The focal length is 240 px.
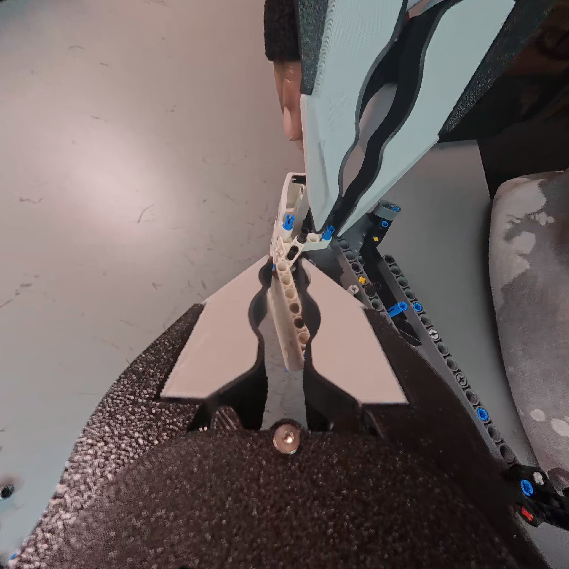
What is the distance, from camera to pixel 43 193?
20.6 cm

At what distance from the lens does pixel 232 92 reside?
25.3cm

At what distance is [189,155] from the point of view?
0.744ft

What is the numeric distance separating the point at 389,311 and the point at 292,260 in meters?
0.060

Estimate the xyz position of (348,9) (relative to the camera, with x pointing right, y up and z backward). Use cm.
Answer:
(2.1, 9.1, -7.9)

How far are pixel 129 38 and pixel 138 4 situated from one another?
0.060m

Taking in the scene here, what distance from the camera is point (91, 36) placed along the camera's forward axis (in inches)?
10.38

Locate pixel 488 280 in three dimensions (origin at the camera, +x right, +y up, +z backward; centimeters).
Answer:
(17.7, 0.3, -20.6)

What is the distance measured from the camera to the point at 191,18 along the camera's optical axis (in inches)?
11.11

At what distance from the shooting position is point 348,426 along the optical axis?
0.187 feet

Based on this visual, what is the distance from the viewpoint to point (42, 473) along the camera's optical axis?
0.150m

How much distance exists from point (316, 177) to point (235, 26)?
0.312m

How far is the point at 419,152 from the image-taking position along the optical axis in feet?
0.359

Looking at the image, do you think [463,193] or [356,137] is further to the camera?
[463,193]

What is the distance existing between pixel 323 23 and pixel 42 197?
0.833ft

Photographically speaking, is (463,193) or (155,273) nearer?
(155,273)

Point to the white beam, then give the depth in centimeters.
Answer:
(291, 314), 11.8 centimeters
